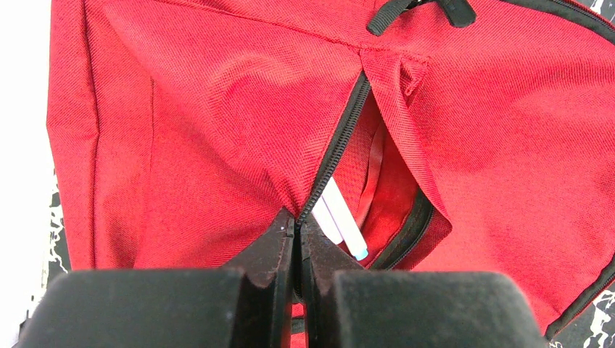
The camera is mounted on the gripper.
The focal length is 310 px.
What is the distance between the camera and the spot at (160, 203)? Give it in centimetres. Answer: roughly 24.3 centimetres
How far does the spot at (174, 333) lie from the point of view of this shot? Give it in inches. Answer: roughly 1.2 inches
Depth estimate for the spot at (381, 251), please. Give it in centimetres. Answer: roughly 22.6 centimetres
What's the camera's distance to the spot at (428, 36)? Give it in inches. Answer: roughly 6.9 inches
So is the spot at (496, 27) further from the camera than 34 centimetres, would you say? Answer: no
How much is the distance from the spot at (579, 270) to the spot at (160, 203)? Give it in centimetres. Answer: roughly 32.0 centimetres
